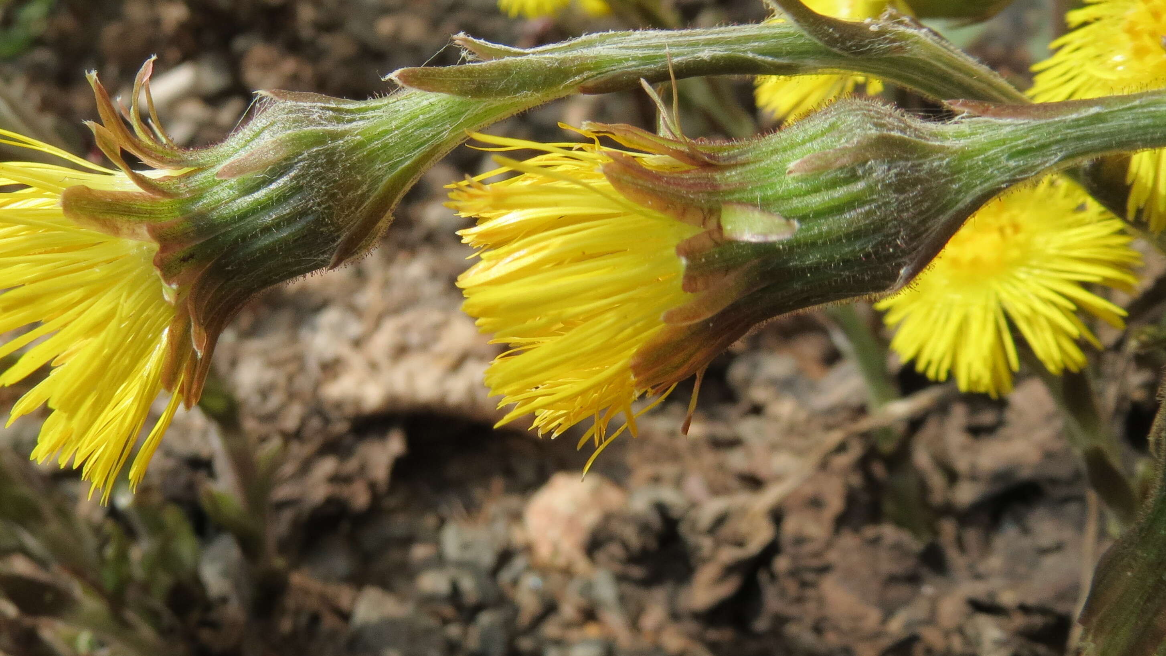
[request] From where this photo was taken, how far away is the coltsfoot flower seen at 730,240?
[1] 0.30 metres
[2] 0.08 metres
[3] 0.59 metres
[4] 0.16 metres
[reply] [2] 0.08 metres
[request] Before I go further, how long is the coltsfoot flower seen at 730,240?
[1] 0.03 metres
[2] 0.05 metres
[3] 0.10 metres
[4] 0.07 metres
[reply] [1] 0.03 metres
